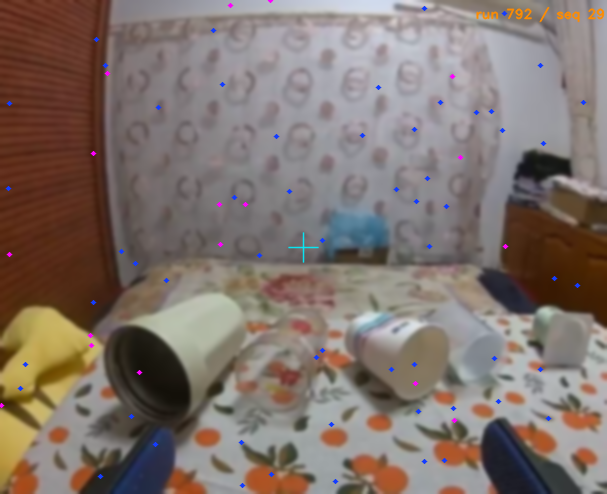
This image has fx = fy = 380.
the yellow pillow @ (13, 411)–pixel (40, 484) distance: 0.288 meters
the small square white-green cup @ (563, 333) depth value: 0.346 meters
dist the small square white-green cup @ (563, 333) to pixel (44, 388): 0.720 meters
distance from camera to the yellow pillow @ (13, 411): 0.388 meters
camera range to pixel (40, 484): 0.196 meters
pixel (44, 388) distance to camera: 0.467 meters
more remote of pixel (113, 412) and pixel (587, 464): pixel (113, 412)
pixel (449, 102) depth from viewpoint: 2.084 meters
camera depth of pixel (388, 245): 2.244 meters
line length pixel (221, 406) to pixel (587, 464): 0.320 meters
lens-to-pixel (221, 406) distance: 0.310 meters
